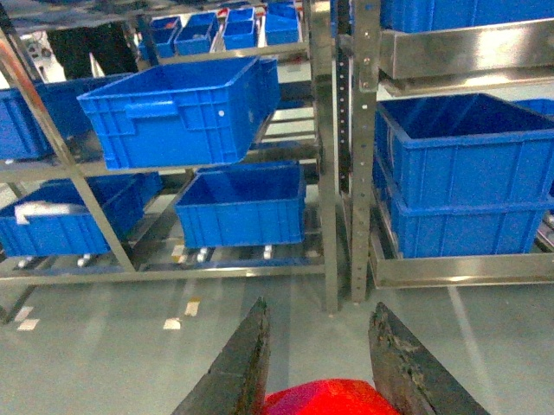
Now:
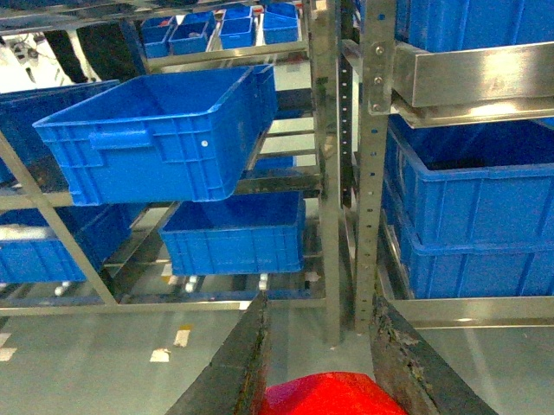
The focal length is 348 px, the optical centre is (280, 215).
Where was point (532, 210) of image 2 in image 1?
[501, 173]
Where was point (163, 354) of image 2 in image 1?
[175, 322]
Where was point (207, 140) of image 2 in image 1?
[223, 110]
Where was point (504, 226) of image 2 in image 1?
[477, 189]
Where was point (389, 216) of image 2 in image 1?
[382, 191]
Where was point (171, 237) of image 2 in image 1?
[185, 211]
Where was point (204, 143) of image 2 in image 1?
[221, 113]
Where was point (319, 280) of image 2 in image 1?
[319, 256]
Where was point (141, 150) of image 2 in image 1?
[168, 119]
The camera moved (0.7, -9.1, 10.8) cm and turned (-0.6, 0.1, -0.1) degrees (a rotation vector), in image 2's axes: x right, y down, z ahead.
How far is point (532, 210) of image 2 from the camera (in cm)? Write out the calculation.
Match in image 1: (501, 173)
Lens distortion: small
With the camera's turn undone = (501, 173) rotated by (0.6, -0.1, 0.1) degrees = (501, 170)
Shift in y = 170 - 210 = -40 px
Pixels from centre = 170 - 215 = -45 px
Depth = (focal length * move down - pixels from centre * move ahead) / shift = (348 * (-9.1) - (-45) * 10.8) / (-40) = (-3166.8 - (-486)) / (-40) = -2680.8 / (-40) = 67.0 cm
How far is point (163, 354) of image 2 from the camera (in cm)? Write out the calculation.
Match in image 1: (175, 322)
Lens distortion: small
With the camera's turn undone = (175, 322) rotated by (0.6, -0.1, 0.1) degrees = (174, 318)
Shift in y = 318 - 354 = -36 px
Pixels from centre = 318 - 215 = 103 px
Depth = (focal length * move down - pixels from centre * move ahead) / shift = (348 * (-9.1) - 103 * 10.8) / (-36) = (-3166.8 - 1112.4) / (-36) = -4279.2 / (-36) = 118.9 cm
